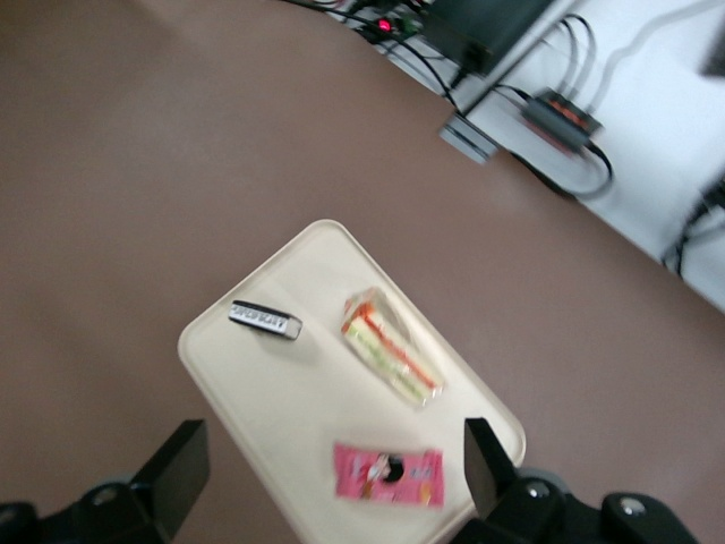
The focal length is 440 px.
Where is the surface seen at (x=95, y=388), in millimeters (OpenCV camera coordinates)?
(-353, 150, 562)

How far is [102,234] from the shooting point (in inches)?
24.26

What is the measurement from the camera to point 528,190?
565 mm

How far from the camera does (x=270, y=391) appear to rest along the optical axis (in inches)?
21.17

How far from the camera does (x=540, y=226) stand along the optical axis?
0.55 meters

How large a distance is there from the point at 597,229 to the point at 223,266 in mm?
485

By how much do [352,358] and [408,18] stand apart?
19.75 inches

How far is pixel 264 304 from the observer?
0.57m

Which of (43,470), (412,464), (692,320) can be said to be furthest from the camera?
(43,470)

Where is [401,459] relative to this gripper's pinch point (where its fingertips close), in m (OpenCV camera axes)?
(0.047, 0.150, 0.317)

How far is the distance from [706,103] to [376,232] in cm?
46.7

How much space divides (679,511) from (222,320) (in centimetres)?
56.5

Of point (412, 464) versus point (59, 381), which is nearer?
point (412, 464)

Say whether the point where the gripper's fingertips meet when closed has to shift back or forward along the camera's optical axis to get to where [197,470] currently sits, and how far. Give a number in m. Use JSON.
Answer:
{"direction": "back", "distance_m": 0.024}

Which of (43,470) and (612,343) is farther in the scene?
(43,470)

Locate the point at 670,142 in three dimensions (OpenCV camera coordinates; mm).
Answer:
(395, -170, 564)

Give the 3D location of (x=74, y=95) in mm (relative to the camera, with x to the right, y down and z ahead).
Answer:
(-463, -280, 682)

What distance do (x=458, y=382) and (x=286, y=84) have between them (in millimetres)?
486

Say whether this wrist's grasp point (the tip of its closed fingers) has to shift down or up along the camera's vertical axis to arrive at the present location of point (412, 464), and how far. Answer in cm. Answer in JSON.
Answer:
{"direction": "down", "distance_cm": 15.4}

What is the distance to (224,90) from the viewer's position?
65.4cm

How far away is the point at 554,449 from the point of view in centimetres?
48.9

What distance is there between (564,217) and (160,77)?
0.63 metres

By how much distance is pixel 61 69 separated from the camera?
698 millimetres

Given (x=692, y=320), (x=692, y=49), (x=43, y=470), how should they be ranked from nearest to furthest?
(x=692, y=320) → (x=43, y=470) → (x=692, y=49)

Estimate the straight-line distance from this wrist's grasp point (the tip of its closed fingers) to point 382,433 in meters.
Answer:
0.38

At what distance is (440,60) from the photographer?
62.8 centimetres
